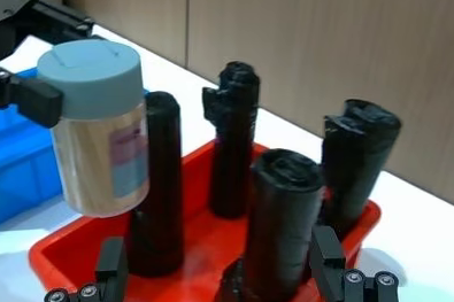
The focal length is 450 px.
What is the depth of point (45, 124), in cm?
19.9
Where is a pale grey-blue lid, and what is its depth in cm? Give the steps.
Location: (97, 74)
Opposite edges: (43, 79), (141, 79)
Apparent span = 141 − 43 = 98 px
Actual span ≈ 4.4 cm
Depth = focal length × actual span / apparent span = 450 × 4.4 / 98 = 20.2 cm
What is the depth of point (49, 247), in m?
0.336
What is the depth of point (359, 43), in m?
0.534
